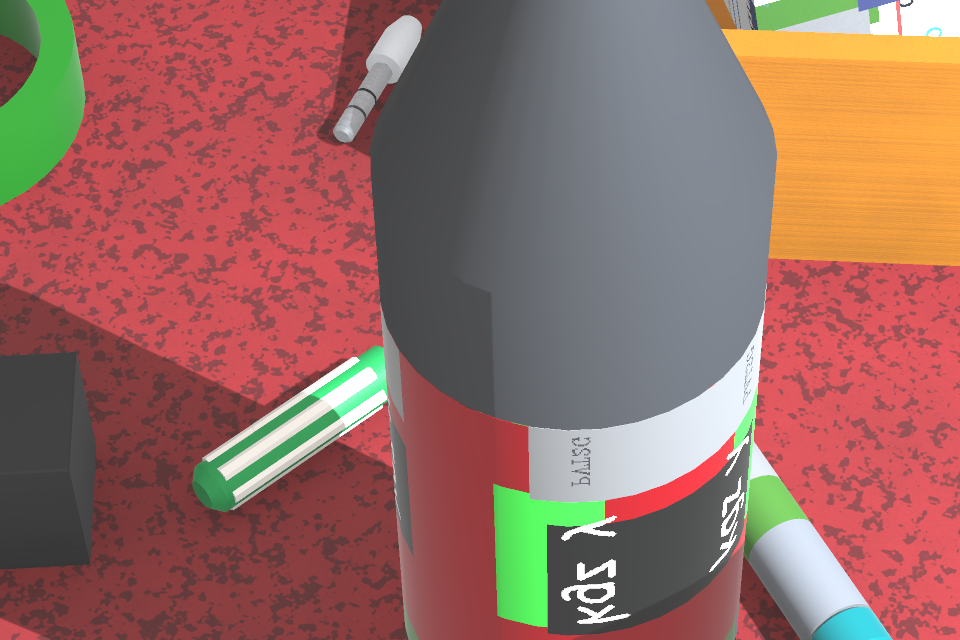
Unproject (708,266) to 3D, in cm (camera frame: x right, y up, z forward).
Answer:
(4.1, 1.0, 47.6)

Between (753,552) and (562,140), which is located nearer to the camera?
(562,140)

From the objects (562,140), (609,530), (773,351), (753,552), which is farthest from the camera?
(773,351)

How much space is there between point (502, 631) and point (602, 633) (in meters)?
0.021

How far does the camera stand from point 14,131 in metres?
0.736

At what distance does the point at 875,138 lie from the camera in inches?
27.25

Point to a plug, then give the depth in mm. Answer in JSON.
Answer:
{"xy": [380, 73], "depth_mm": 769}

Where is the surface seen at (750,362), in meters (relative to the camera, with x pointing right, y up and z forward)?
(0.053, -0.008, 0.516)

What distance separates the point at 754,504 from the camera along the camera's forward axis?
651mm

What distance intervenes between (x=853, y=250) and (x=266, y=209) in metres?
0.164

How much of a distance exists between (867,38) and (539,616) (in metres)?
0.207

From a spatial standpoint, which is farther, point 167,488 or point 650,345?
point 167,488

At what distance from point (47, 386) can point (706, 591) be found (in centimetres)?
18.7

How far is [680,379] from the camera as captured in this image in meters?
0.495

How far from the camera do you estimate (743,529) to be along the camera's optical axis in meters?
0.566

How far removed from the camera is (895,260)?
72.6 centimetres

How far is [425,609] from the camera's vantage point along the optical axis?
57.1cm

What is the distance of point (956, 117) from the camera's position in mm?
684
